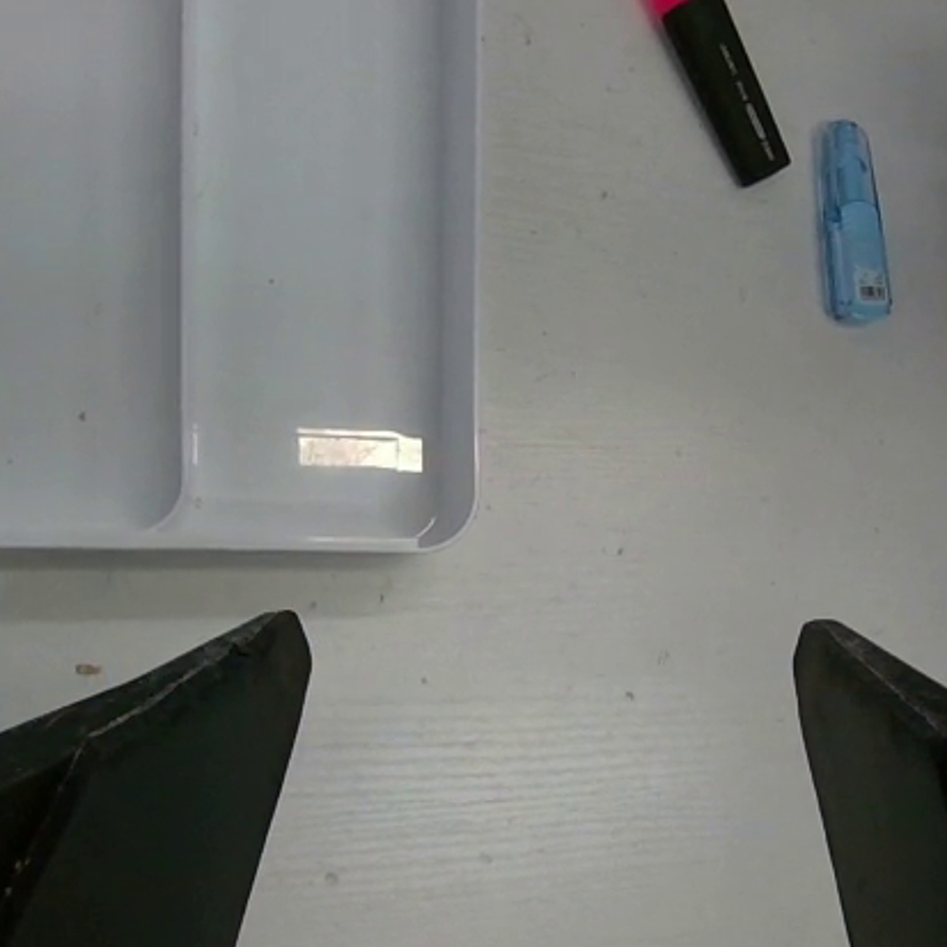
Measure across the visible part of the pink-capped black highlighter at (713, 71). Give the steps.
Physical size ≈ 2.5 cm
Edge pixels: (689, 84), (747, 55)
Size in pixels = √((747 − 689)² + (84 − 55)²) = 65 px
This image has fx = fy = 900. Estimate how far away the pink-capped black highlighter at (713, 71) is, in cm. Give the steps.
Depth = focal length × physical size / size in pixels = 900 × 2.5 / 65 = 34.6 cm
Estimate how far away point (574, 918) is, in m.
0.336
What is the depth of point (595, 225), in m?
0.345
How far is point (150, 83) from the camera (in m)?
0.288
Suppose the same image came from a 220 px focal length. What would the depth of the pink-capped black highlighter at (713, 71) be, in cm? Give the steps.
Depth = focal length × physical size / size in pixels = 220 × 2.5 / 65 = 8.5 cm
